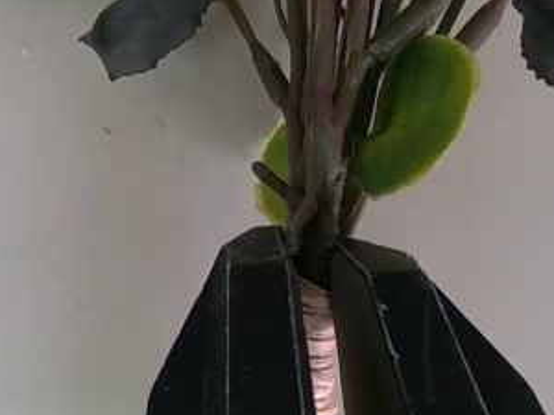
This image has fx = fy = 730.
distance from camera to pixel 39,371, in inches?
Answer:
Estimated at 5.6 inches.
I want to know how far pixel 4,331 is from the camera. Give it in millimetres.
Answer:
143 millimetres from the camera.
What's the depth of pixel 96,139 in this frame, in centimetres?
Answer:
It's 14.4 centimetres away.
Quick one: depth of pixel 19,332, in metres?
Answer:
About 0.143 metres.
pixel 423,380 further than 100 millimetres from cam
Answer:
No
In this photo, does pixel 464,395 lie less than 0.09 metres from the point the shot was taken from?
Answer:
Yes
